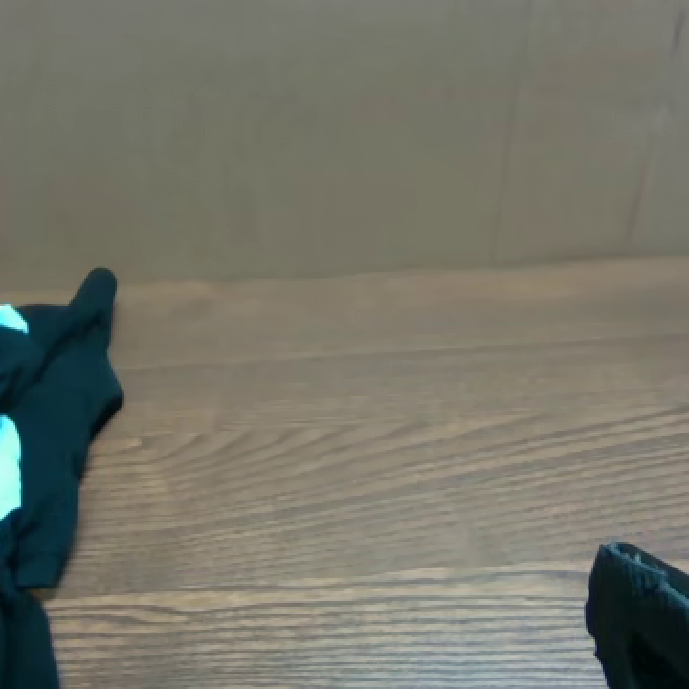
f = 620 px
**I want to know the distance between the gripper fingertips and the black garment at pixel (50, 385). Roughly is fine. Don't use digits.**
thirty-five centimetres

